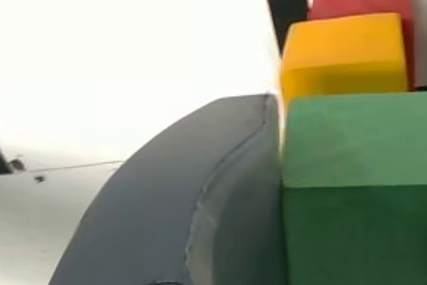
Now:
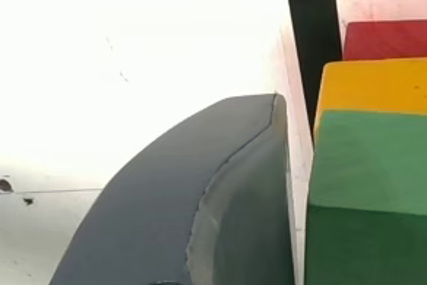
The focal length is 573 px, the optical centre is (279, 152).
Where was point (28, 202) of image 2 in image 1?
[39, 180]
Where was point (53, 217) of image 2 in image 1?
[62, 192]
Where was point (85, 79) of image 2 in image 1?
[86, 60]
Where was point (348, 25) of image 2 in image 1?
out of view
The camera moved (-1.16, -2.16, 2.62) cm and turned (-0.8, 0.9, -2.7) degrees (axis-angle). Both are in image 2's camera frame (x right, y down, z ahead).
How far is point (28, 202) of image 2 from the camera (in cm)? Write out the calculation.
Match in image 1: (39, 180)
Lens distortion: small
With the camera's turn undone = (39, 180) rotated by (0.8, -0.9, 2.7) degrees = (28, 161)
Disparity in y = 161 − 202 = -41 px
Pixels from centre = 161 − 152 = 9 px
Depth = (focal length × move down − pixels from centre × move ahead) / disparity = (573 × (-2.16) − 9 × 2.62) / (-41) = (-1237.68 − 23.58) / (-41) = -1261.26 / (-41) = 30.8 cm
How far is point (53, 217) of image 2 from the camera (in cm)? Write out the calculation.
Match in image 1: (62, 192)
Lens distortion: small
With the camera's turn undone = (62, 192) rotated by (0.8, -0.9, 2.7) degrees = (50, 174)
Disparity in y = 174 − 217 = -43 px
Pixels from centre = 174 − 152 = 22 px
Depth = (focal length × move down − pixels from centre × move ahead) / disparity = (573 × (-2.16) − 22 × 2.62) / (-43) = (-1237.68 − 57.64) / (-43) = -1295.32 / (-43) = 30.1 cm
